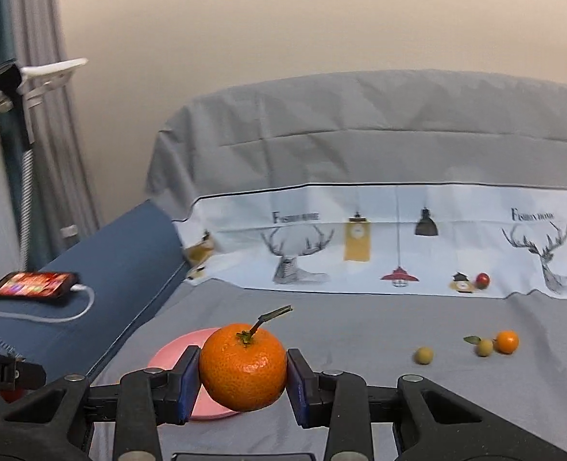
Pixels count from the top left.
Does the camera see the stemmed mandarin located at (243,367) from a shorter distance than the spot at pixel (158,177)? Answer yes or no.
yes
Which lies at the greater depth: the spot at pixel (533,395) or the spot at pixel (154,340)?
spot at pixel (154,340)
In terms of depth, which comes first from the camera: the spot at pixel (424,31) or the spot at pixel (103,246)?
spot at pixel (103,246)
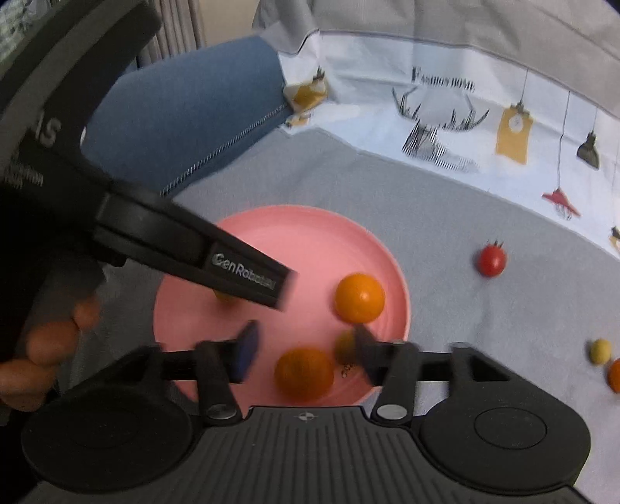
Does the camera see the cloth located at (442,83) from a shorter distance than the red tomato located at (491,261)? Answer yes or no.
no
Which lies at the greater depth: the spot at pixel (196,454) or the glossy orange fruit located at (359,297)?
glossy orange fruit located at (359,297)
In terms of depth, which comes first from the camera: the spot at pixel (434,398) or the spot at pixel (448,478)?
spot at pixel (448,478)
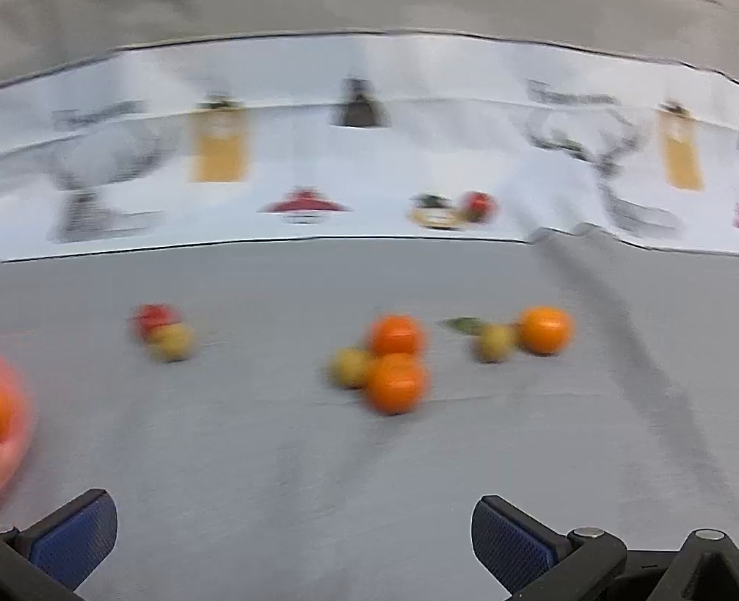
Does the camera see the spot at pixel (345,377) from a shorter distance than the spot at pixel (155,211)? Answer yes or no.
yes
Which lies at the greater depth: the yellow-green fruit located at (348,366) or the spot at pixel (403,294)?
spot at pixel (403,294)
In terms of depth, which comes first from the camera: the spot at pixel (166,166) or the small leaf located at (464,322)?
small leaf located at (464,322)
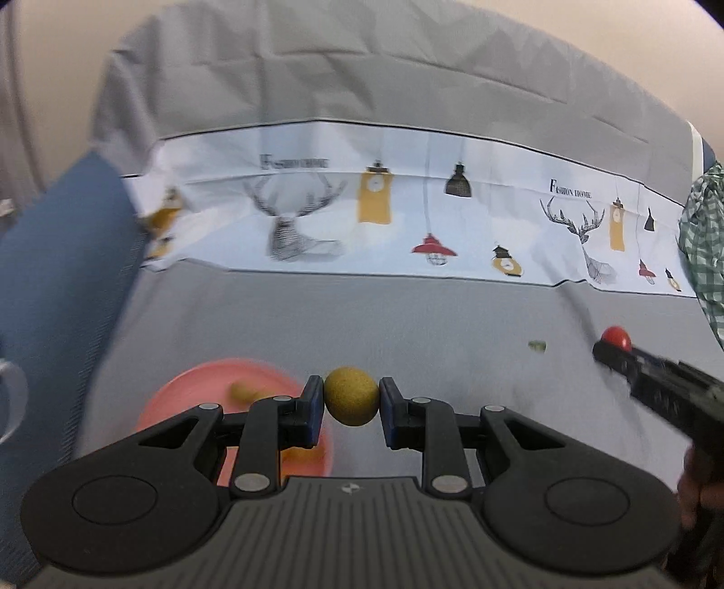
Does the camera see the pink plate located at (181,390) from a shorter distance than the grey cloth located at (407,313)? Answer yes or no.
yes
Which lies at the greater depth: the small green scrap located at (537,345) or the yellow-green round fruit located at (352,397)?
small green scrap
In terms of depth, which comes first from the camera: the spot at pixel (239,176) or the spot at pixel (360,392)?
spot at pixel (360,392)
